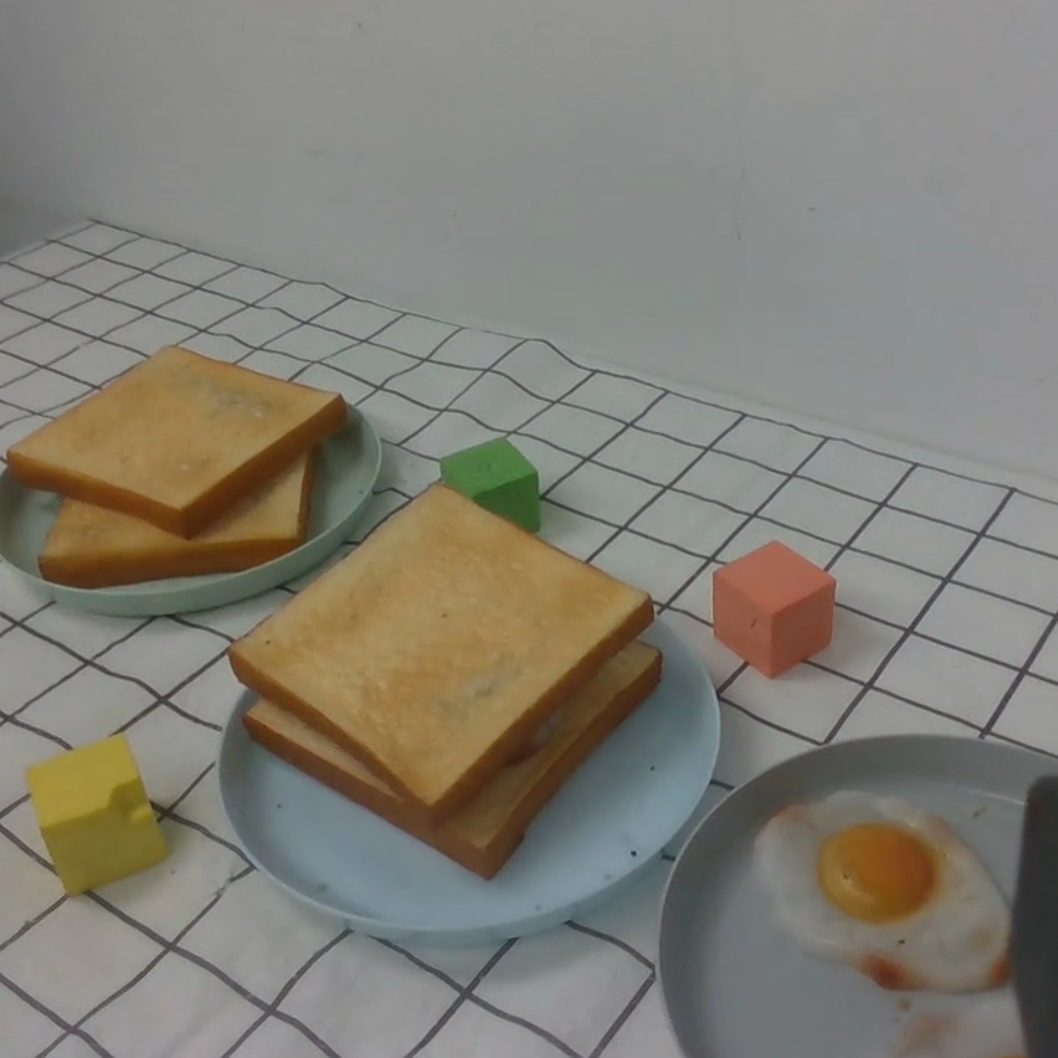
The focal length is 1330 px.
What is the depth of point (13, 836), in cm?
49.3
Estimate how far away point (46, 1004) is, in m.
0.433
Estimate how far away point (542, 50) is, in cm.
68.0
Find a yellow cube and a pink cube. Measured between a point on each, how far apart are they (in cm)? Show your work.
Yellow cube: at (100, 828), depth ≈ 46.0 cm
Pink cube: at (772, 589), depth ≈ 53.4 cm
Difference in the image plane ≈ 25.5 cm
Depth difference = 53.4 - 46.0 = 7.4 cm
Distance = √(difference in the image plane² + depth difference²) = √(25.5² + 7.4²) = 26.6 cm
